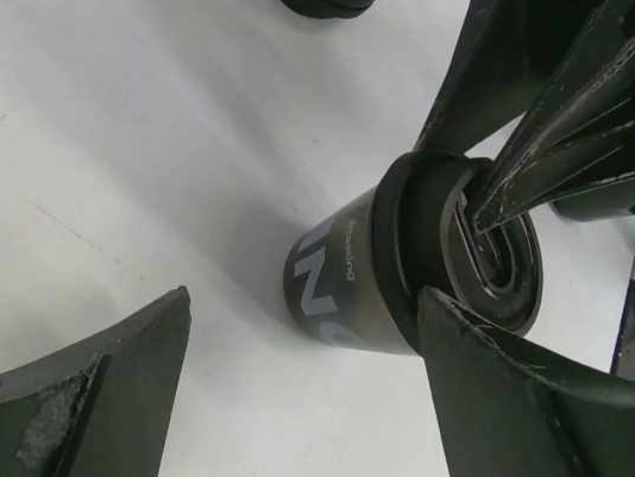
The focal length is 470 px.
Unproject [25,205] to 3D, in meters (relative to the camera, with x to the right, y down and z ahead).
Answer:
(-0.125, -0.014, 0.195)

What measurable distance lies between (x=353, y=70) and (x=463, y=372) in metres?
0.264

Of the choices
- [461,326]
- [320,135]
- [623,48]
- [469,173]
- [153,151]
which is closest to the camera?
[461,326]

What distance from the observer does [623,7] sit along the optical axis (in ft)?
0.448

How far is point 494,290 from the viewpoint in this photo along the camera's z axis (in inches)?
7.01

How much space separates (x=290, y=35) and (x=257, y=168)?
100mm

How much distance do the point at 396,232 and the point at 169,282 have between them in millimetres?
115

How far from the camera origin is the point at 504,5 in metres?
0.180

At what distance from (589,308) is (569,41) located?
30.7 centimetres

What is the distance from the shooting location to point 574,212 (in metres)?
0.420

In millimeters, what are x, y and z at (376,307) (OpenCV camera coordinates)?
(22, 26, 176)

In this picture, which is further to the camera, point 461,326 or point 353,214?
point 353,214

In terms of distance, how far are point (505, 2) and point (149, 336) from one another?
0.174m

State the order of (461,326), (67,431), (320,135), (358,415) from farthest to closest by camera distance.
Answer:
(320,135) → (358,415) → (461,326) → (67,431)

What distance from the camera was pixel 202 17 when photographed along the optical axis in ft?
0.883

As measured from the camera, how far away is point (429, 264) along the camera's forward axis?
165 millimetres

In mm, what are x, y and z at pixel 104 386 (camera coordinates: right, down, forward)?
(-41, 28, 86)

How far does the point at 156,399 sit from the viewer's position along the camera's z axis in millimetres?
116

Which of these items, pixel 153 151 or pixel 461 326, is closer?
pixel 461 326

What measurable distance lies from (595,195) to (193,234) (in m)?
0.342

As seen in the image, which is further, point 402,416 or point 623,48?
point 402,416

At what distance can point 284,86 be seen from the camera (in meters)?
0.291

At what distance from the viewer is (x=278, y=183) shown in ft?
0.892
